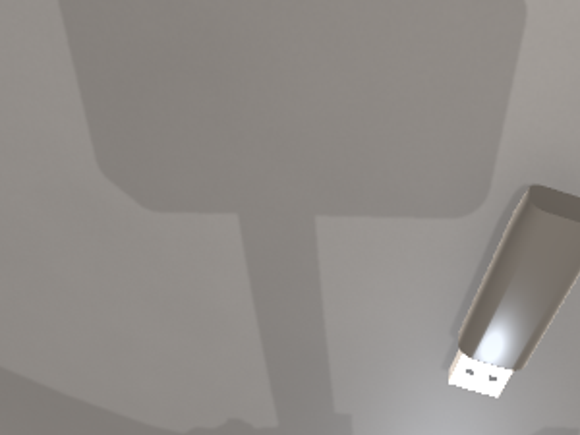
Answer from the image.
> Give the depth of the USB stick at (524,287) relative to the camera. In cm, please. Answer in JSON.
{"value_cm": 9.4}
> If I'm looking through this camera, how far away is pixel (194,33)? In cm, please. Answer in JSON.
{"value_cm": 10.1}
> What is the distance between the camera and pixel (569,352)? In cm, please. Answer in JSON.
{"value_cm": 11.1}
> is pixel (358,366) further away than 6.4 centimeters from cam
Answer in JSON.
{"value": true}
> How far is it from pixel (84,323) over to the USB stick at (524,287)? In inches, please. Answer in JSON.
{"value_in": 4.4}
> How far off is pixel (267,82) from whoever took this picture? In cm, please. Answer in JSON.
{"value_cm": 10.1}
